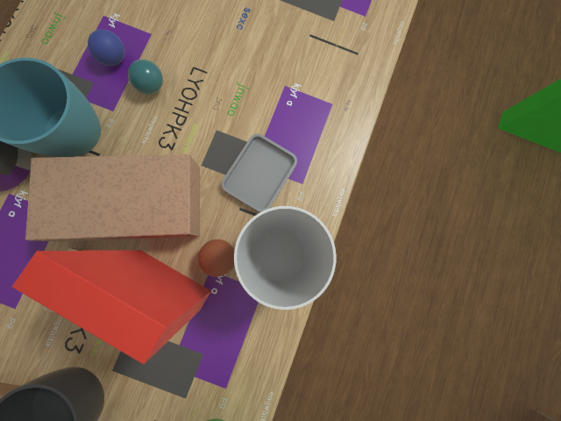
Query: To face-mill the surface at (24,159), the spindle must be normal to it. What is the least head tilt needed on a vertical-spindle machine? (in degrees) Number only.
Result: 90
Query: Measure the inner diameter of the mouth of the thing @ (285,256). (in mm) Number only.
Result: 79
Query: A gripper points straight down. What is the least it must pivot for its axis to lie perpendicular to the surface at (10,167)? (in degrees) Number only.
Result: 90
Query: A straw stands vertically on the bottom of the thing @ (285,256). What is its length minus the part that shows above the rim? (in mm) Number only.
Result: 117
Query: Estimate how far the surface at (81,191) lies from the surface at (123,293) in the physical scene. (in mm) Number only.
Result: 166
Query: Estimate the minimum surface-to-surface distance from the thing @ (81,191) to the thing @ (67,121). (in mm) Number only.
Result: 6
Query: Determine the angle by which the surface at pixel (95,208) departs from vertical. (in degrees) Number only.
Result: 90
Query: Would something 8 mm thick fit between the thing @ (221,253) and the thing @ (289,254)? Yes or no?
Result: yes
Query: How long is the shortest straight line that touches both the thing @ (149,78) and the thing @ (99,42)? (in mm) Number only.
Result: 23
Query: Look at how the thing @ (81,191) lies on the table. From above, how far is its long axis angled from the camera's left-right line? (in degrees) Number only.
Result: 2
